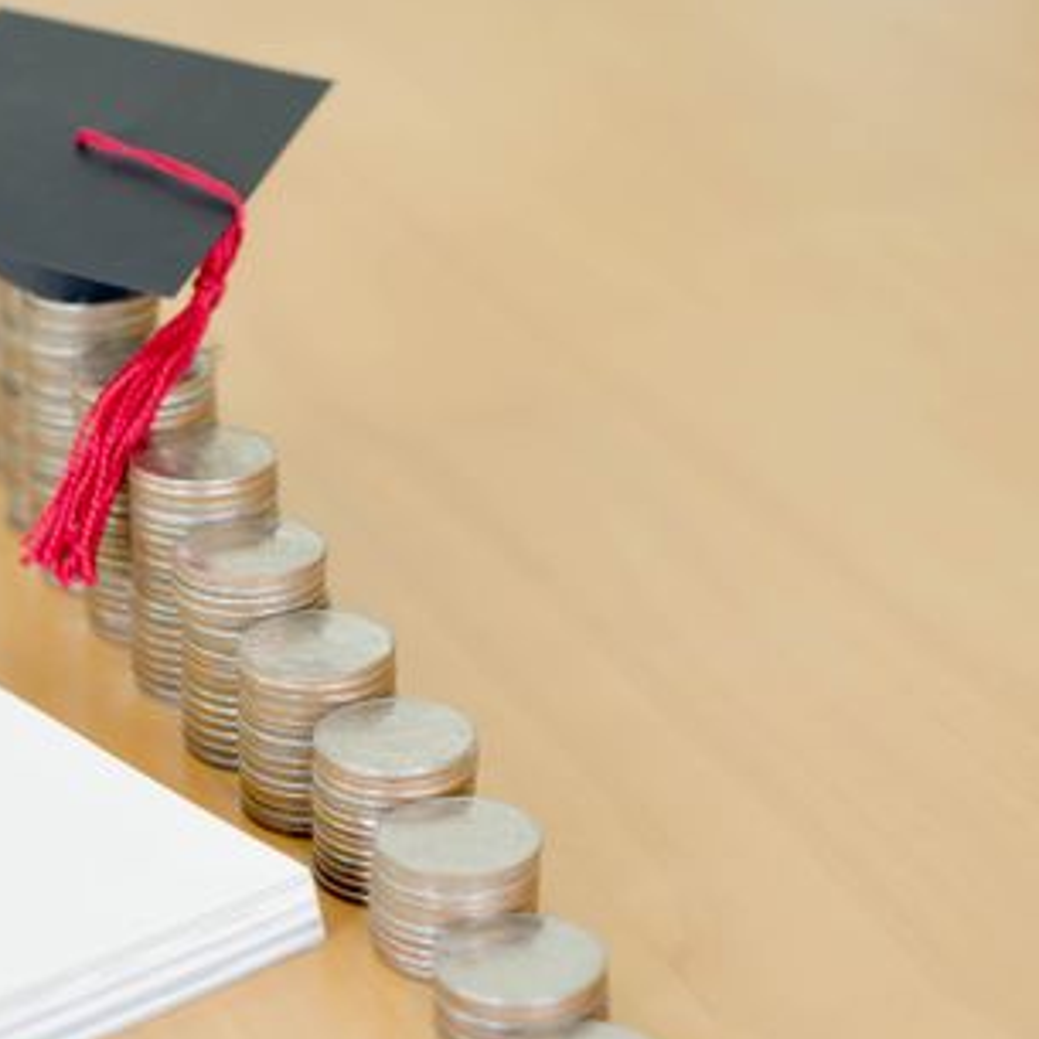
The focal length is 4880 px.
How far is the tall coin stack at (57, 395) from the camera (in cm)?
84.3
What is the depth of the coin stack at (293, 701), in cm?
75.7
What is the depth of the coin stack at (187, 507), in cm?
79.9
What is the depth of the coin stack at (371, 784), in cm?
73.6
